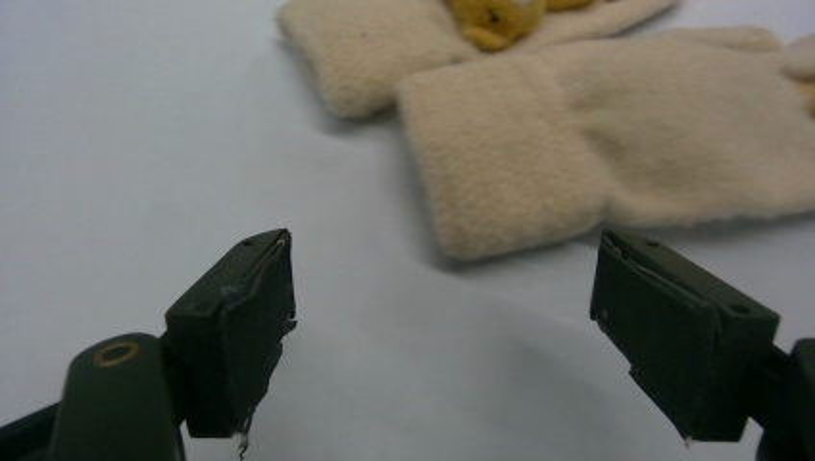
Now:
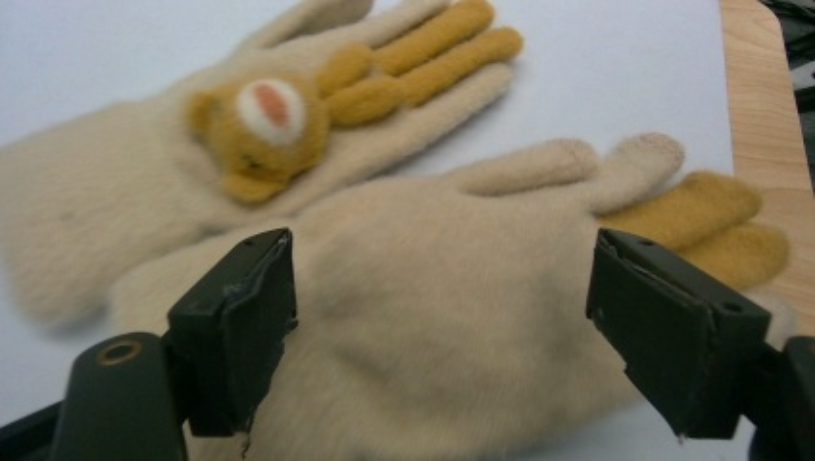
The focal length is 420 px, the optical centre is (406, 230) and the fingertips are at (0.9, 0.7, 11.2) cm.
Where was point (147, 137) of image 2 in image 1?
out of view
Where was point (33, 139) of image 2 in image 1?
out of view
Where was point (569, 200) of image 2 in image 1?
[766, 59]
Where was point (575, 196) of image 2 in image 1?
[769, 57]
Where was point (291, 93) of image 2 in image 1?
out of view
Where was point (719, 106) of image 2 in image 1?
out of view
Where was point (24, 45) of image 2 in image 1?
out of view
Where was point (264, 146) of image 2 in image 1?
[507, 1]
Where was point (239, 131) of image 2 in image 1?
out of view
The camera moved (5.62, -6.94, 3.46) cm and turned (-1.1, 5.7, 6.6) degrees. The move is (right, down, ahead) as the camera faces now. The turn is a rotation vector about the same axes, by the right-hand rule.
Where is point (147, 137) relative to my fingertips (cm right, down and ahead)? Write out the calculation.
Same point in image 1: out of view, so can't triangulate
Depth by eye ≈ 13.6 cm
Right of the camera = (x - centre x) × depth / focal length = (147 - 406) × 13.6 / 420 = -8.4 cm
Down from the camera = (y - centre y) × depth / focal length = (137 - 230) × 13.6 / 420 = -3.0 cm
Offset = (right, down, depth) - fingertips = (-8.4, -3.0, 13.6) - (0.9, 0.7, 11.2) = (-9.3, -3.7, 2.4) cm
If I closed now, would that point be between the fingertips? no
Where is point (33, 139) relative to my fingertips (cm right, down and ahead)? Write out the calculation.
Same point in image 1: out of view, so can't triangulate
Depth by eye ≈ 13.6 cm
Right of the camera = (x - centre x) × depth / focal length = (33 - 406) × 13.6 / 420 = -12.1 cm
Down from the camera = (y - centre y) × depth / focal length = (139 - 230) × 13.6 / 420 = -2.9 cm
Offset = (right, down, depth) - fingertips = (-12.1, -2.9, 13.6) - (0.9, 0.7, 11.2) = (-13.0, -3.6, 2.4) cm
If I closed now, would that point be between the fingertips? no
